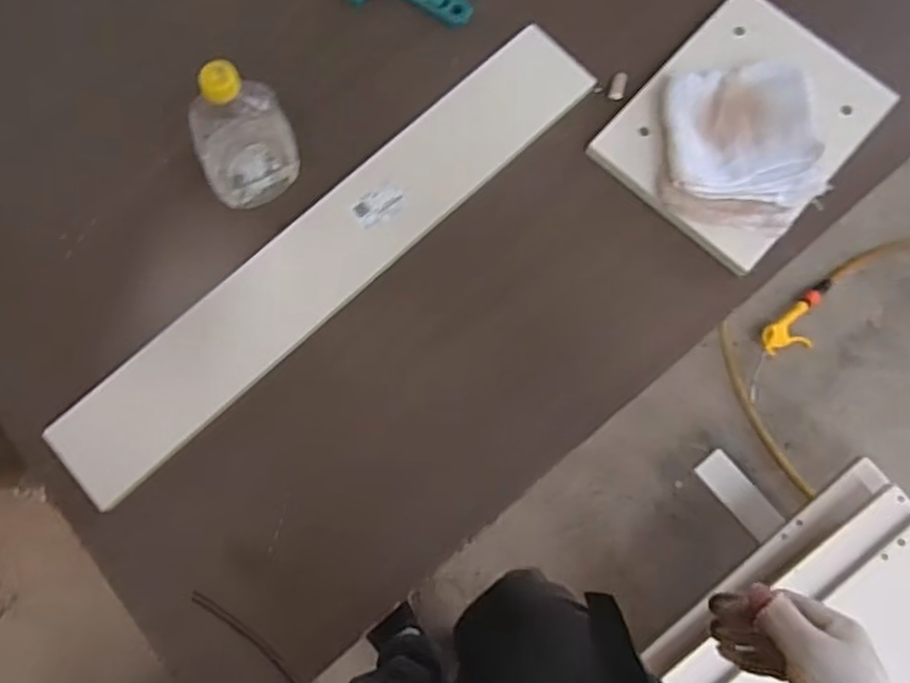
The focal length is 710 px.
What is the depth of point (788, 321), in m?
1.33
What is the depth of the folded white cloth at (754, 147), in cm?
74.1
